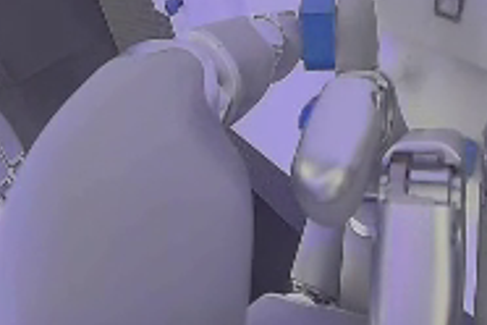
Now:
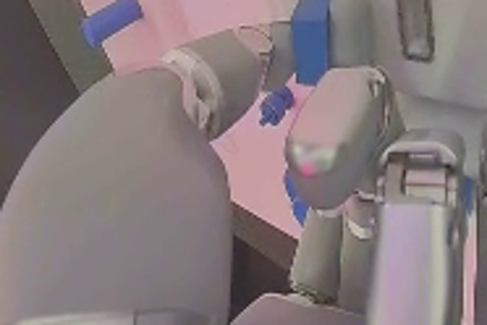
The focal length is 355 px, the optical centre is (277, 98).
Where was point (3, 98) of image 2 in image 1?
[24, 0]
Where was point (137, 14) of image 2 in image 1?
out of view
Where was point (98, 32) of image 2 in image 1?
out of view
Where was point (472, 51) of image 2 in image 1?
out of view
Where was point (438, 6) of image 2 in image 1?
out of view
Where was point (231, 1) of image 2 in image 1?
out of view
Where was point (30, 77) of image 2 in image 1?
out of view
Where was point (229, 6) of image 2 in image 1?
out of view
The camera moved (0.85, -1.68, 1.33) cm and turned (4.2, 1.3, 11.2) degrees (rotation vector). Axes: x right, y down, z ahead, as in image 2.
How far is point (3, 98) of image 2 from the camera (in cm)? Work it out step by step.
Same point in image 1: (24, 0)
Lens distortion: too large to triangulate
Estimated depth ≈ 89.9 cm
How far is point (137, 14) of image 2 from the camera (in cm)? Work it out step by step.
Same point in image 1: out of view, so can't triangulate
Estimated depth ≈ 21.9 cm
